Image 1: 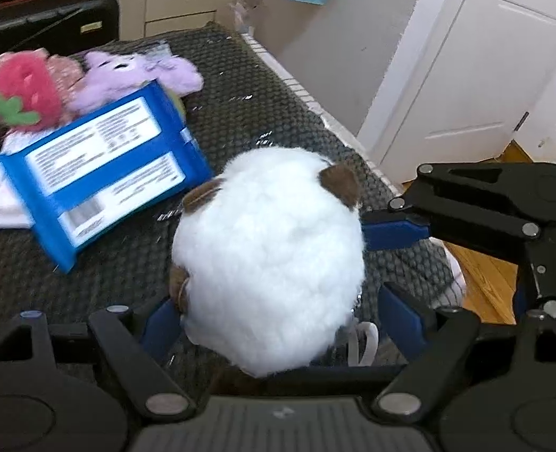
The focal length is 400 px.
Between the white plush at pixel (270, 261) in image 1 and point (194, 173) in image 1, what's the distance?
18.0 centimeters
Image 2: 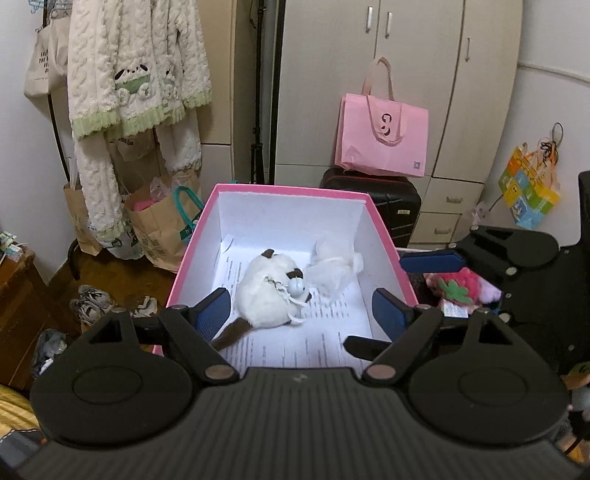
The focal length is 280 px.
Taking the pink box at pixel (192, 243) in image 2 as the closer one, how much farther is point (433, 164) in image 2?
81.1 centimeters
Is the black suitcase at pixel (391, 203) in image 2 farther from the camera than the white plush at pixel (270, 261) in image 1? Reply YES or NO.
YES
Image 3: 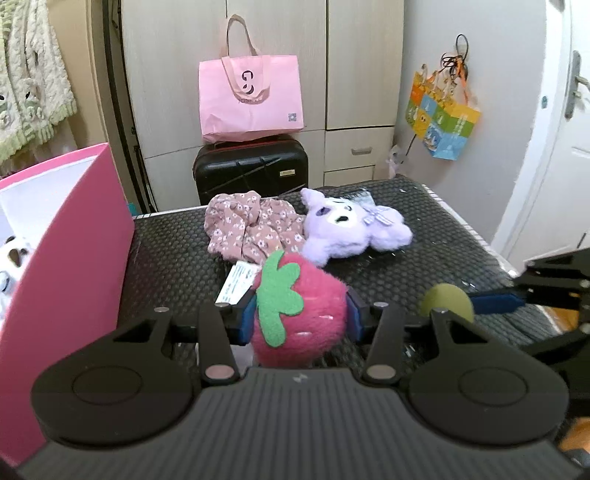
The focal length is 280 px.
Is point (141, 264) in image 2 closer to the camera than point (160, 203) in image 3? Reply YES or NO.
NO
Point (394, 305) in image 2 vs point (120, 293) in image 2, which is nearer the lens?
point (394, 305) in image 2
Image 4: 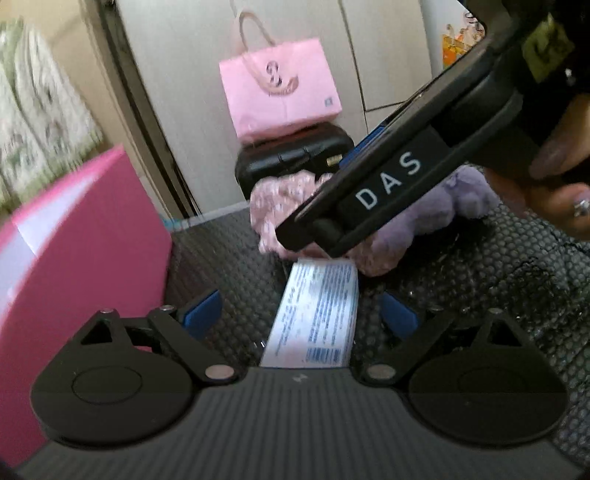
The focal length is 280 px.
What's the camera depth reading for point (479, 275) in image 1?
113.9 centimeters
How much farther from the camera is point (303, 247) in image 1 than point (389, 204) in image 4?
2.7 centimeters
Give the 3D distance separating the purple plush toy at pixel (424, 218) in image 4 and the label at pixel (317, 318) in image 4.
9.5 centimeters
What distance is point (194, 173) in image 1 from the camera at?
28.0 centimeters
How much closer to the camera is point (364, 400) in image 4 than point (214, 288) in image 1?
7.4 centimeters
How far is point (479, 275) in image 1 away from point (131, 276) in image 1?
116.6 centimeters
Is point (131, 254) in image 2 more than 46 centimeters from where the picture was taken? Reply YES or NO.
YES
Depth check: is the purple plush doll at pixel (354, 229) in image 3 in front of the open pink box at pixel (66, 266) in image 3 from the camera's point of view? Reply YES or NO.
NO
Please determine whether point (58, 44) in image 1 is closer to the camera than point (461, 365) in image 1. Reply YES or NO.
NO
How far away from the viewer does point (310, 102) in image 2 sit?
90.7 centimeters
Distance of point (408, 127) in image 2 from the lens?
86.4 centimeters
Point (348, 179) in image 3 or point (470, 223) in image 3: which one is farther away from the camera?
point (348, 179) in image 3
